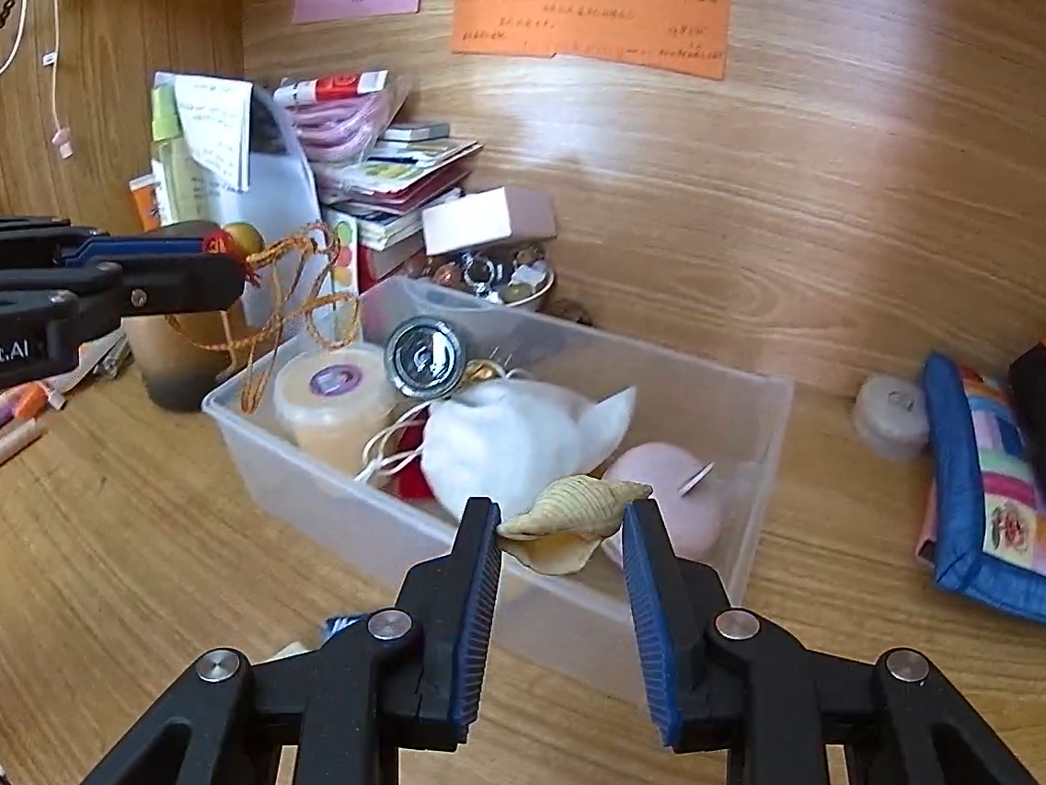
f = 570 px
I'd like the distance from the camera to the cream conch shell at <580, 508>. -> Estimated at 12.8 cm.
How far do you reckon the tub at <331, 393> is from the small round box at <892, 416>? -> That's roughly 35.5 cm.
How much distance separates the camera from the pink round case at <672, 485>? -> That's 24.9 cm.
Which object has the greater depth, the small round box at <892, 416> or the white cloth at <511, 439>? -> That would be the small round box.
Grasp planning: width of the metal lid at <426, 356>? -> About 4.0 cm.
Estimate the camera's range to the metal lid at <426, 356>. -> That's 27.1 cm.
